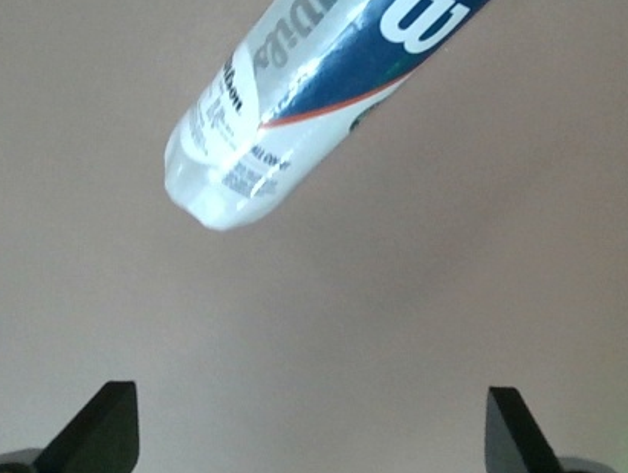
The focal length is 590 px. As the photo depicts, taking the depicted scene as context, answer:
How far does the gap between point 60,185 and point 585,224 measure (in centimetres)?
37.9

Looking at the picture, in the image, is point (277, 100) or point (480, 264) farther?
point (480, 264)

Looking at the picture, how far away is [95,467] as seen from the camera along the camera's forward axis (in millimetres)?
134

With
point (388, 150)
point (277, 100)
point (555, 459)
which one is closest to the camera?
point (555, 459)

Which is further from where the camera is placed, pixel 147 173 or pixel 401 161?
pixel 147 173

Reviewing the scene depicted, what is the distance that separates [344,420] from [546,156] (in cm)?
31.5

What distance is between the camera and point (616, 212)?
343mm

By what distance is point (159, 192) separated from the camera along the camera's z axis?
0.44m

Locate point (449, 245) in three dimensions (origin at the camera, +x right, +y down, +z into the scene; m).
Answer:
(0.091, 0.006, 0.393)

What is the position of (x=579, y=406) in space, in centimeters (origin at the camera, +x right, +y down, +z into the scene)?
(20.4, 13.0, 44.9)

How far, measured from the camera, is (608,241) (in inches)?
14.05

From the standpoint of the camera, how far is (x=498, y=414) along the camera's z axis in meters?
0.14

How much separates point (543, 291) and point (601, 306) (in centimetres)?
3.9

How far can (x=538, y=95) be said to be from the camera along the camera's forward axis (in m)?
0.32

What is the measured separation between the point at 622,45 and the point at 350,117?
14.5 centimetres

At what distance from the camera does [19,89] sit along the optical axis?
41.7 centimetres

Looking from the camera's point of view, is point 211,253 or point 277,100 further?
point 211,253

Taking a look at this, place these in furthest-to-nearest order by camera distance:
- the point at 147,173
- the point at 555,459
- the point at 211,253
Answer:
the point at 211,253
the point at 147,173
the point at 555,459

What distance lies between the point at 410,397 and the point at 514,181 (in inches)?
8.91

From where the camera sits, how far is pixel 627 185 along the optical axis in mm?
332

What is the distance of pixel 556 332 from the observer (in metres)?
0.41

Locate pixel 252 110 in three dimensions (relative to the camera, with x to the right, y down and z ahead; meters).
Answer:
(-0.029, -0.061, 0.288)

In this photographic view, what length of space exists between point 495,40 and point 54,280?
0.42 m
